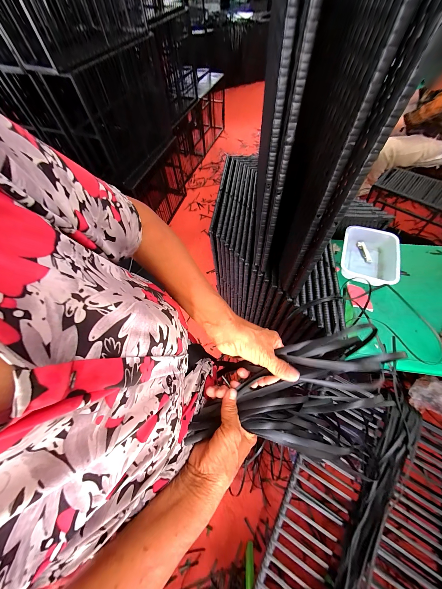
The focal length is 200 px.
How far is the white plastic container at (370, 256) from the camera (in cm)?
87.7
